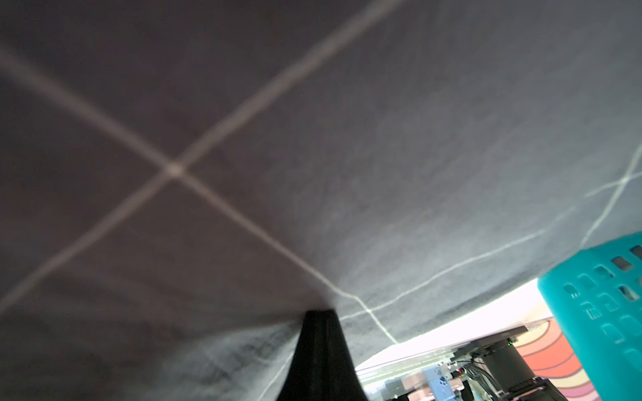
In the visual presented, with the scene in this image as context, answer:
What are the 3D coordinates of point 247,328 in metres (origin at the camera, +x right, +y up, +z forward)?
(-0.028, -0.046, 0.083)

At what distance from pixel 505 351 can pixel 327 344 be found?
52.8 cm

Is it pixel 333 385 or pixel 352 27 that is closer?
pixel 352 27

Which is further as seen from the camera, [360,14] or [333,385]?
[333,385]

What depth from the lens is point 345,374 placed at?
0.203 ft

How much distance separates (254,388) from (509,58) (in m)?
0.148

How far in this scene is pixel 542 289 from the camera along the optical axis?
0.178m

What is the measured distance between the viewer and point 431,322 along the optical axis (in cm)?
15.2

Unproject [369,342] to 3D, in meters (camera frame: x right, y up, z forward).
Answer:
(0.028, -0.080, 0.132)

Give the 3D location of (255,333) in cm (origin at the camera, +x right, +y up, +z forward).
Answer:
(-2.6, -4.9, 8.6)

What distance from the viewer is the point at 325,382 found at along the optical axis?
6.1 centimetres

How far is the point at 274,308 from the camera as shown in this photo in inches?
3.21

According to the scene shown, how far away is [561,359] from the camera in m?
0.459

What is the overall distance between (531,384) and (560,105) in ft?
1.719

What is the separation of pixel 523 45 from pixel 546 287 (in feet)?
0.690

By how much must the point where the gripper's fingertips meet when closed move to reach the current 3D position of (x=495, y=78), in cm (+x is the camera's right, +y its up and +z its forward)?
(3.5, 7.3, -5.0)

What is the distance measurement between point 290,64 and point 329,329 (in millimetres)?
78

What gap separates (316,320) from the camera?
0.085 metres

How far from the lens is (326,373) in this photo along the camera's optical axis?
6.4 cm

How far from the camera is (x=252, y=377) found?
0.103 meters

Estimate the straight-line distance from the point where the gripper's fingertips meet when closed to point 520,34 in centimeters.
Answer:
10.2
